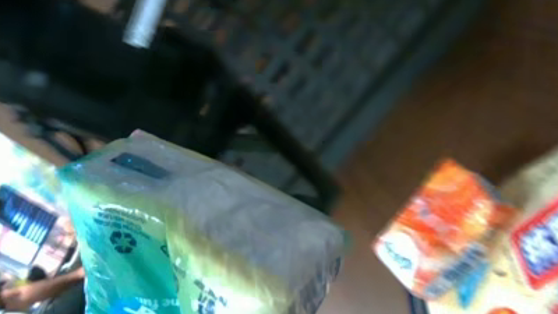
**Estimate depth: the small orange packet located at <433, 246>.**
The camera is 262 millimetres from the small orange packet located at <433, 246>.

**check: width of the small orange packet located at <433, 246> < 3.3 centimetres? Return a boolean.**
false

